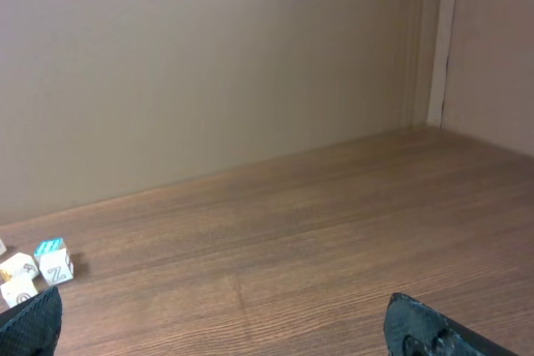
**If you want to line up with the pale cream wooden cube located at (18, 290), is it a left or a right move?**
left

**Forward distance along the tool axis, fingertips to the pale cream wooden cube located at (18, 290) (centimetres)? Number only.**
22.1

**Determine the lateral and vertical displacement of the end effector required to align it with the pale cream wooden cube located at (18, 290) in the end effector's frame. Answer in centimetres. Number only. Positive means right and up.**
-23.5, -19.5

